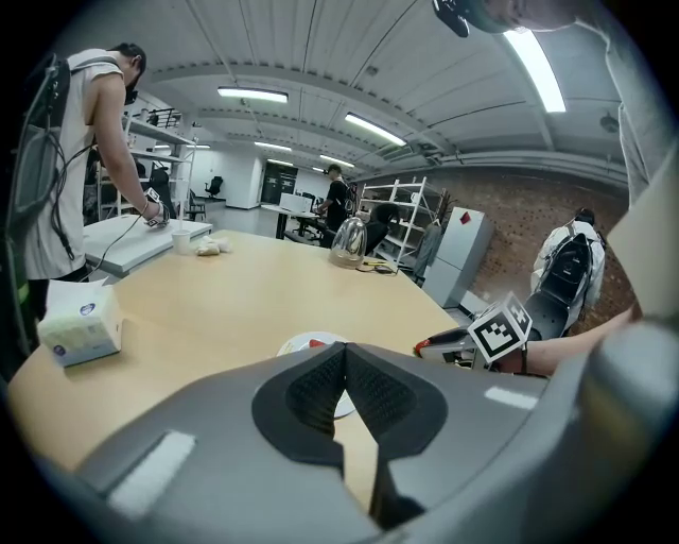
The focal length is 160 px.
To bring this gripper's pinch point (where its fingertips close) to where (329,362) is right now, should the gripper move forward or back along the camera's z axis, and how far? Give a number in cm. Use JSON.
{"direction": "back", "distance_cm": 2.1}

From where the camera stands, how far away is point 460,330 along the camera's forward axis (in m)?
0.27

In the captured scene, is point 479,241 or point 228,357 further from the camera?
point 479,241

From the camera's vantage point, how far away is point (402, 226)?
373.3cm

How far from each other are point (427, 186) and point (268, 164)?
4.92 meters

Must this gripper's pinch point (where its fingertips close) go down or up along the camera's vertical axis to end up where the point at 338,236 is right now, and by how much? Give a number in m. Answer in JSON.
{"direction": "up", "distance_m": 0.183}

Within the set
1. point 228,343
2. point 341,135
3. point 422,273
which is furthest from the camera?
point 341,135

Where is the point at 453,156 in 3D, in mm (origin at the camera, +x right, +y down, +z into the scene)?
(2062, -2035, 2237)

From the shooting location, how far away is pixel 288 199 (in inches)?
92.60

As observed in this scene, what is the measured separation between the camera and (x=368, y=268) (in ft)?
2.44

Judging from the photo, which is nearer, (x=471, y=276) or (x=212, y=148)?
(x=471, y=276)

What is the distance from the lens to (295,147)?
4253 mm

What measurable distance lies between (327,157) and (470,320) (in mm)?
5593

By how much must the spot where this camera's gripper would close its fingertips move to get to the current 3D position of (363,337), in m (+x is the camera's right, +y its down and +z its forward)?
(0.038, 0.096, 0.210)

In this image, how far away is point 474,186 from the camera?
7.211 ft

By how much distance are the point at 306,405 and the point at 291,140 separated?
5.81m

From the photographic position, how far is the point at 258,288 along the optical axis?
0.38 metres

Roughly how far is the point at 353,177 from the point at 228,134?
4.42 m

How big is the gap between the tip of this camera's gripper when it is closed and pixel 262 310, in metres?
0.27

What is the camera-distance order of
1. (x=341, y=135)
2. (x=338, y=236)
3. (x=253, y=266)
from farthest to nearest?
(x=341, y=135), (x=338, y=236), (x=253, y=266)

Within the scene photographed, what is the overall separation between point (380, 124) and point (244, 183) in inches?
189.02

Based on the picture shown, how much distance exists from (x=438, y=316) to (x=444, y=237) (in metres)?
2.23

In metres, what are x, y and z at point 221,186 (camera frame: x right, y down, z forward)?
(-4.363, -2.921, 4.620)

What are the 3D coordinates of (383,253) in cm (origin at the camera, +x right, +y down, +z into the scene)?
(104.4, -34.0, 390.0)

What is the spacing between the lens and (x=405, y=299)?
543mm

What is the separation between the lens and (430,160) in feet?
9.11

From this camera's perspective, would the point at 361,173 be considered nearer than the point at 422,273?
No
